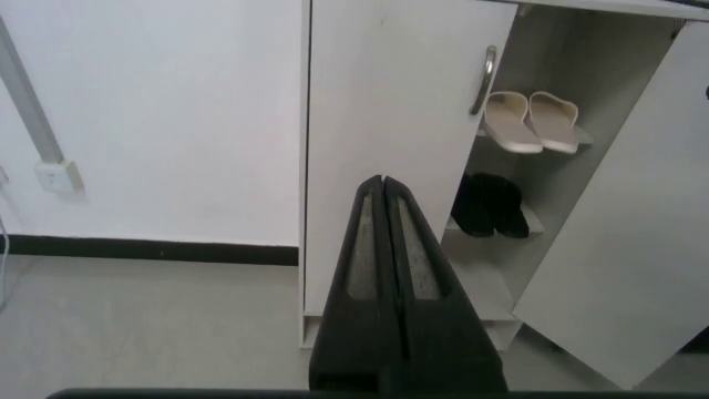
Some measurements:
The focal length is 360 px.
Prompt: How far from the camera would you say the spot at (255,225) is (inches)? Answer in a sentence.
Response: The camera sees the spot at (255,225) at a depth of 35.9 inches.

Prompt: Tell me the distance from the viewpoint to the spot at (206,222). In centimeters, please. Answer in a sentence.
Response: Measured from the camera, the spot at (206,222) is 89.9 centimeters away.

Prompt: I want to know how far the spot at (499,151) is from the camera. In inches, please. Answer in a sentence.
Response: The camera sees the spot at (499,151) at a depth of 32.0 inches.

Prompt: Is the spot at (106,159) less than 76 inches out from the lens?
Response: yes

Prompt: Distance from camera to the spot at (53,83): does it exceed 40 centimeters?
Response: yes

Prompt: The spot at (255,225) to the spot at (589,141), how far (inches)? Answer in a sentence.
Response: In the real scene, the spot at (255,225) and the spot at (589,141) are separated by 28.7 inches, point to point.

